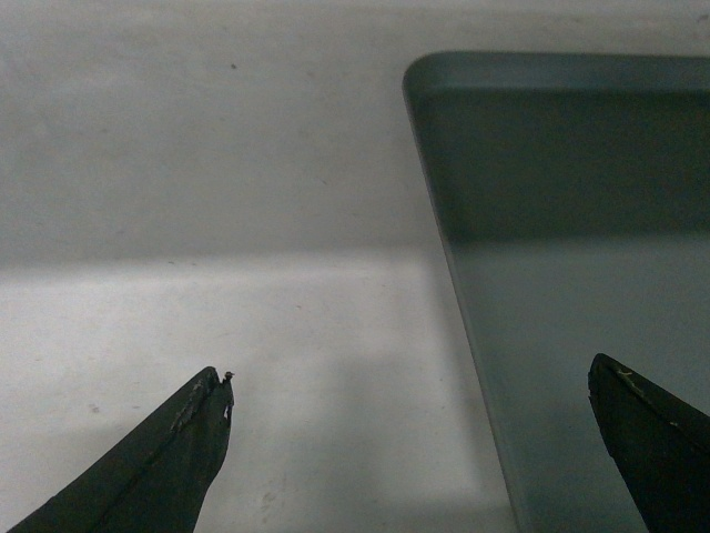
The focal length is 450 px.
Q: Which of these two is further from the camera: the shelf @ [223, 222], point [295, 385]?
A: the shelf @ [223, 222]
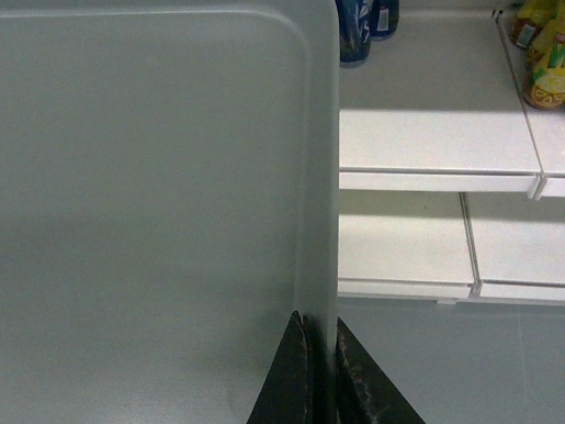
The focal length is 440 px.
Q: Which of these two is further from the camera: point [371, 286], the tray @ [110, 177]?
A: point [371, 286]
